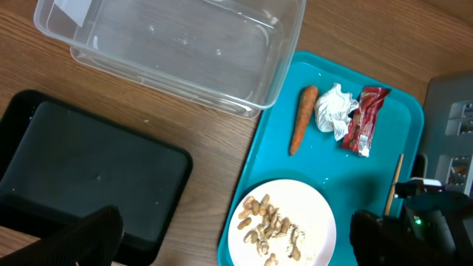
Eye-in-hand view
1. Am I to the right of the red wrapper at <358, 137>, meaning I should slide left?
no
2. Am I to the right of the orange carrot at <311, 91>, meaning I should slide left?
no
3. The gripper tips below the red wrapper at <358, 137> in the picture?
yes
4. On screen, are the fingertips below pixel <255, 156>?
yes
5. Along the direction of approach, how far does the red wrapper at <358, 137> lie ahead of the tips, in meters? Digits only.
0.305
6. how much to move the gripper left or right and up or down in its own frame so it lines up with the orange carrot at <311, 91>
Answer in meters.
right 0.127 / down 0.044
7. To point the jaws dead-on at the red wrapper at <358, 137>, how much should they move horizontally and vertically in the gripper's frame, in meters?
right 0.214 / down 0.120
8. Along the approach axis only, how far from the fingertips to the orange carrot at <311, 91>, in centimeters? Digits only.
32.9
